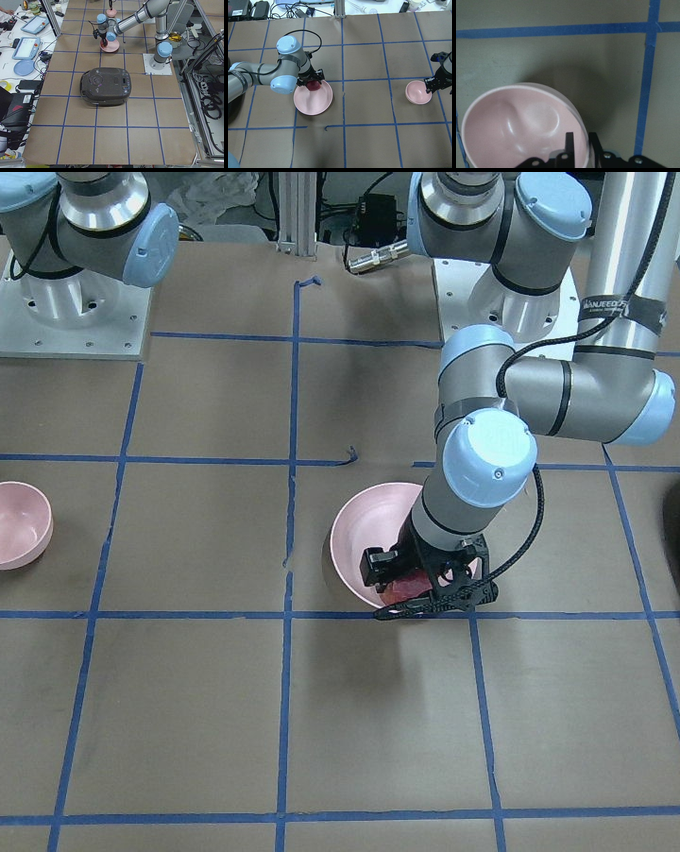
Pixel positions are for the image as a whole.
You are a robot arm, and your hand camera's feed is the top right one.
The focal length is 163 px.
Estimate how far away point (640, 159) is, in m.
0.105
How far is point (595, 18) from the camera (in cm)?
16.4
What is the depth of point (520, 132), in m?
0.190
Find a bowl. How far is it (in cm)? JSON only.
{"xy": [508, 122], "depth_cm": 18.3}
